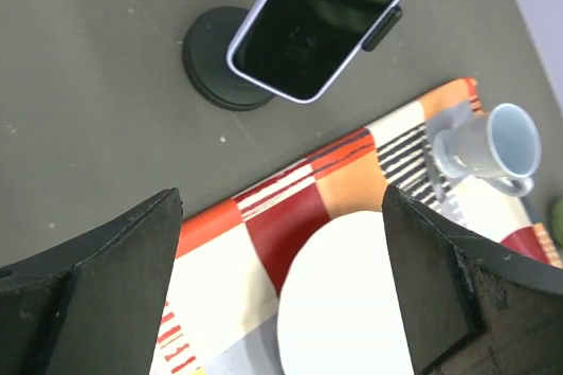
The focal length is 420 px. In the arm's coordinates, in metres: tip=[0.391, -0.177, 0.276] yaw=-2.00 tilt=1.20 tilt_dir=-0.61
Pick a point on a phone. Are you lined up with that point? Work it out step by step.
Phone: at (310, 20)
Going straight down, the gripper lands at: (162, 241)
Offset right in the picture ≈ 0.054 m
Offset up in the picture ≈ 0.130 m
Picture right, in the arm's axes = (cos(yaw), sin(yaw)) = (cos(-2.00), sin(-2.00)) = (-0.416, -0.909)
Picture up, in the arm's axes = (-sin(yaw), cos(yaw)) = (0.909, -0.416)
Move = offset right * picture right + offset up * picture up = 0.054 * (-0.416, -0.909) + 0.130 * (0.909, -0.416) = (0.096, -0.103) m
Target = tip + move = (0.391, -0.177) + (0.096, -0.103) = (0.487, -0.280) m
Length of the move = sqrt(0.096^2 + (-0.103)^2) = 0.141 m
Lined up (within 0.02 m)? 0.141 >= 0.02, so no
